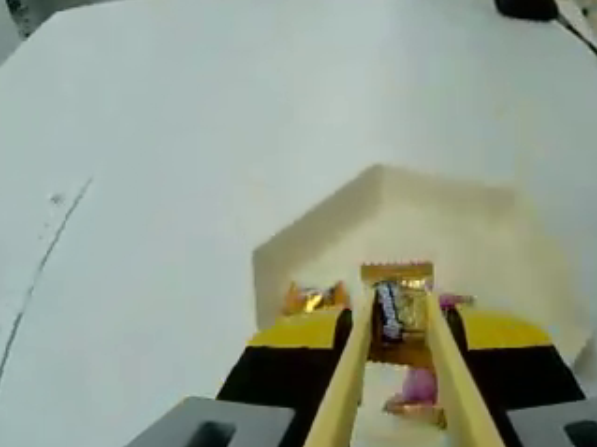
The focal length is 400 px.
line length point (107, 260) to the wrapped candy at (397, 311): 0.288 m
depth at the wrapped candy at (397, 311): 0.135 m
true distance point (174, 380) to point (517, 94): 0.407 m
